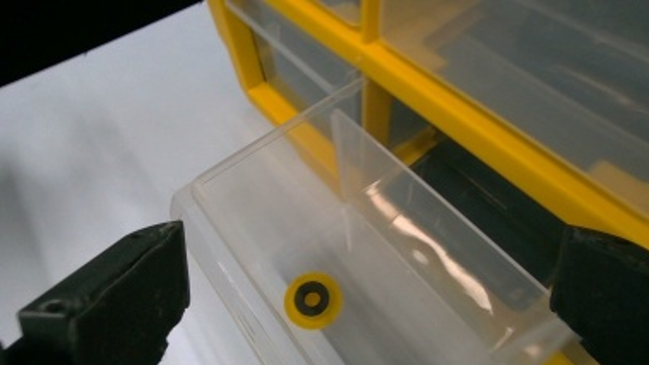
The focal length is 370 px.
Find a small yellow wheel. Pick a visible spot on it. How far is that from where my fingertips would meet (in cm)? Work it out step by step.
Where the fingertips would meet: at (361, 227), depth: about 11.2 cm
Small yellow wheel: at (312, 295), depth: about 19.2 cm
Ahead = object depth - fingertip depth = 19.2 - 11.2 = 8.0 cm
Right of the fingertips: about -1.9 cm
Down from the fingertips: about 4.0 cm
Straight-line distance = sqrt(ahead^2 + right^2 + down^2) = sqrt(8.0^2 + (-1.9)^2 + 4.0^2) = 9.1 cm
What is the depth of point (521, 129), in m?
0.116
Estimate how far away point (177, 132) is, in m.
0.297
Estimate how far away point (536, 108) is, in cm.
10.9
